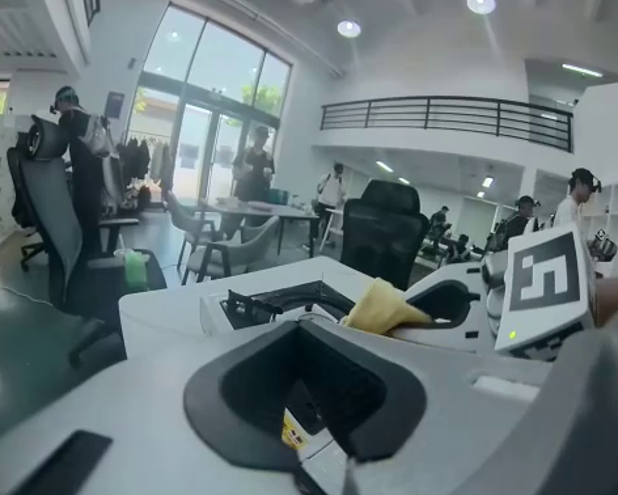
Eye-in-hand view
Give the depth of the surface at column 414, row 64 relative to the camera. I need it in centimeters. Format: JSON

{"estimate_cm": 313.7}

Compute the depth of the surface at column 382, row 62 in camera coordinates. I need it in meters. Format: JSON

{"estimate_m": 3.552}

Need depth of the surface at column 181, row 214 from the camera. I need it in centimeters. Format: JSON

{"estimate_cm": 131.5}

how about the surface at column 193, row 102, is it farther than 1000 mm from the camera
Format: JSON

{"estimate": true}

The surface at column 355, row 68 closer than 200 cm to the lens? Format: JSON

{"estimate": false}

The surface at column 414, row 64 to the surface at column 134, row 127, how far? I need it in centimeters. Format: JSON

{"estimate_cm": 608.4}

